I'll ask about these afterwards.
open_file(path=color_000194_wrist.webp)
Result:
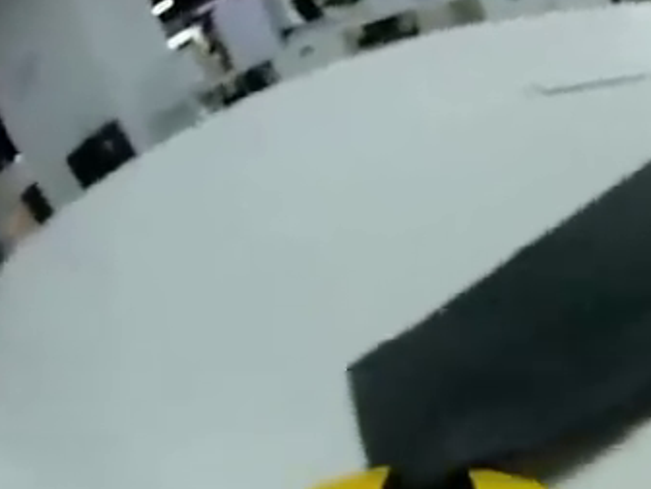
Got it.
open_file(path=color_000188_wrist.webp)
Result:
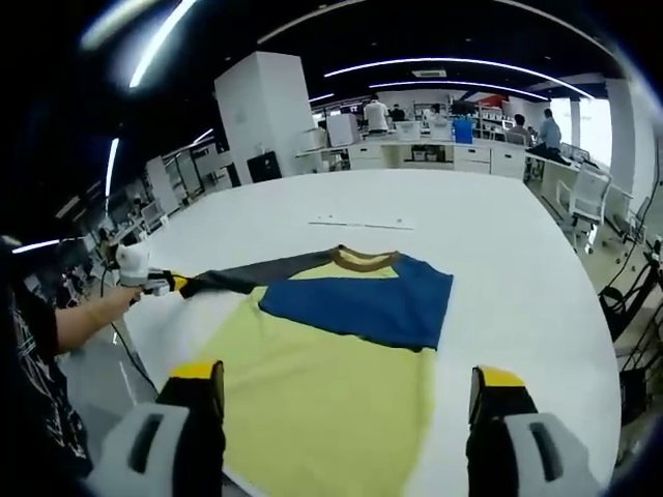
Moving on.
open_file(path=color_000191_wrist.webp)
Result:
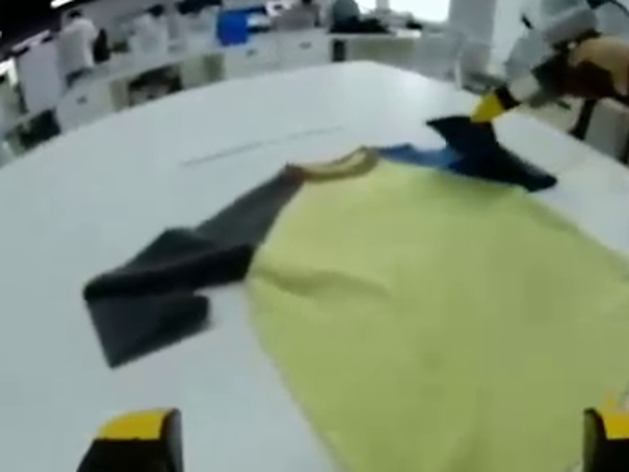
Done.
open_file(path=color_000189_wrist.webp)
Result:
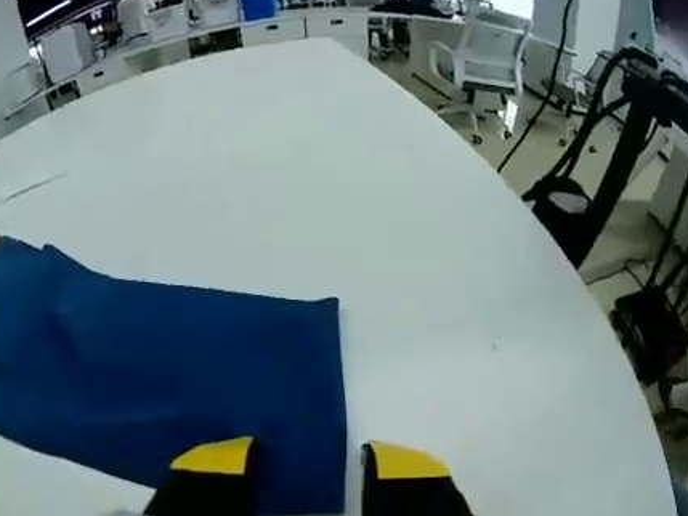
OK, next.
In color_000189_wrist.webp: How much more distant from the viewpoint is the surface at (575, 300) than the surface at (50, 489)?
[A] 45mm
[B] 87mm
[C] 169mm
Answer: B
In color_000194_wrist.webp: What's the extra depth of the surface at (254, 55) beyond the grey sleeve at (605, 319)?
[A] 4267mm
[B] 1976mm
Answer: B
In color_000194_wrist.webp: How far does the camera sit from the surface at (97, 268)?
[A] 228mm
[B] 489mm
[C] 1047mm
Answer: B
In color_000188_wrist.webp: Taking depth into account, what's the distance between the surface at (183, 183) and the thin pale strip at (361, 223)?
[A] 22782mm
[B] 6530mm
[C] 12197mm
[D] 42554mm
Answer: B
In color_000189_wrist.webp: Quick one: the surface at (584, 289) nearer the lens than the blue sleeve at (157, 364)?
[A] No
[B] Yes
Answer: A
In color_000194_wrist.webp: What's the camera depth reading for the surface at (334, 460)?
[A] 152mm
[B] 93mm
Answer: A
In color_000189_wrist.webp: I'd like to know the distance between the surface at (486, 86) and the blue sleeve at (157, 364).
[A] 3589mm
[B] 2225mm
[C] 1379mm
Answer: B
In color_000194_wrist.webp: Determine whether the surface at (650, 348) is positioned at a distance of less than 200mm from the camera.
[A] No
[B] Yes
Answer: B
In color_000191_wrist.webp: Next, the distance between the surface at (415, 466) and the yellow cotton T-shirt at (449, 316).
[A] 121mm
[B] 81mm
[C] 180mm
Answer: A
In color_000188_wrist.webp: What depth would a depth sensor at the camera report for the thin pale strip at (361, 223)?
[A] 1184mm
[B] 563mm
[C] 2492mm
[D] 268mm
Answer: B
